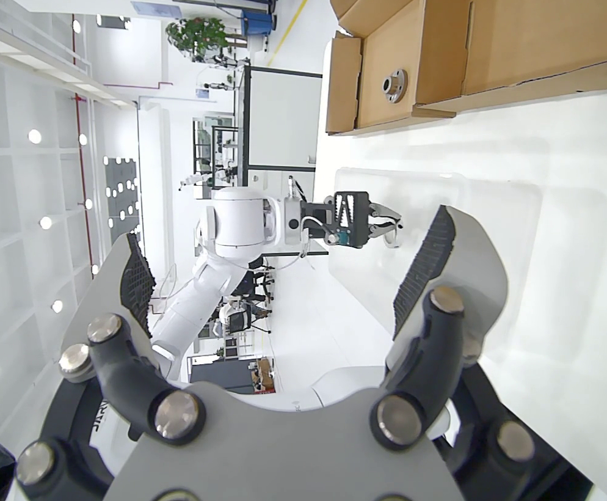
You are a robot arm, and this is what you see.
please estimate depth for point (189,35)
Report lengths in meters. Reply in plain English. Point (189,35) has a depth from the camera of 4.11 m.
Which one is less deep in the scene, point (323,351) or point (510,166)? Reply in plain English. Of point (323,351) and point (510,166), the lower depth value goes to point (510,166).
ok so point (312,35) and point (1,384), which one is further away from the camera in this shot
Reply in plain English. Of point (312,35) and point (1,384), the more distant from the viewpoint is point (1,384).
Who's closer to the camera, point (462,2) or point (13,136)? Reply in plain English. Of point (13,136) and point (462,2), the one nearer the lens is point (462,2).
